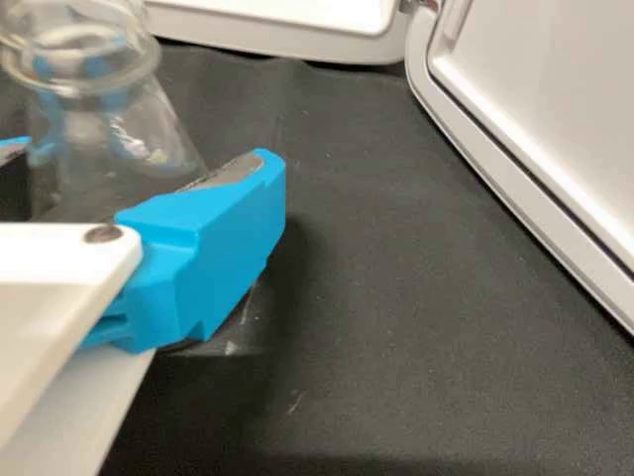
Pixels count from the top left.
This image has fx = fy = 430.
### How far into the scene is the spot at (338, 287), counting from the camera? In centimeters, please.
20.5cm

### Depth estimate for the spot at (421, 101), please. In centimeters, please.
29.7cm

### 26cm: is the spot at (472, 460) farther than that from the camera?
No

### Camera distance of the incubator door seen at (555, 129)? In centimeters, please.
21.7cm

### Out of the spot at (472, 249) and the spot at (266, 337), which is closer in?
The spot at (266, 337)

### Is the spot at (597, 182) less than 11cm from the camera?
No

